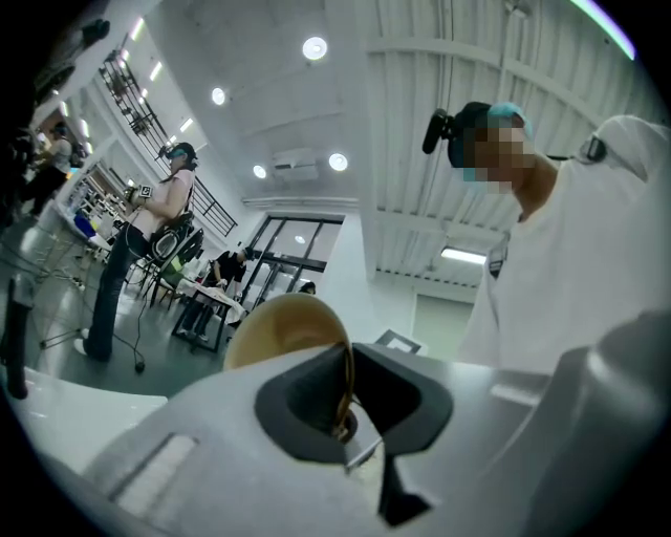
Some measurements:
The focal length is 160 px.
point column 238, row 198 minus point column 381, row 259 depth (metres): 2.39
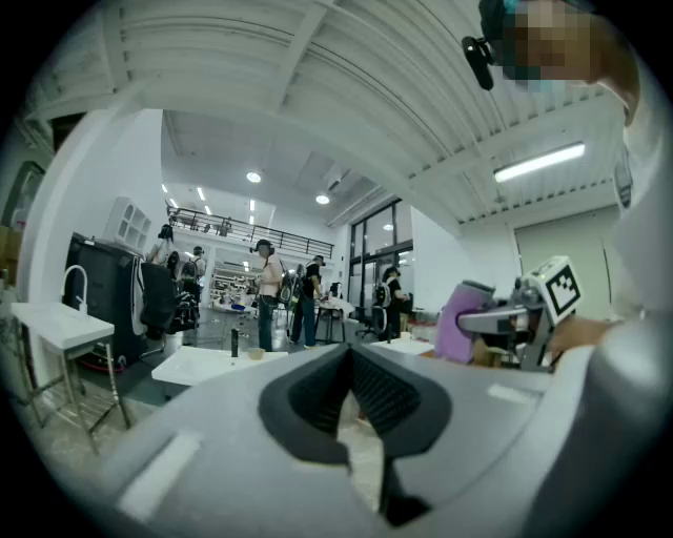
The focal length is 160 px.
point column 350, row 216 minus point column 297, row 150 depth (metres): 2.29
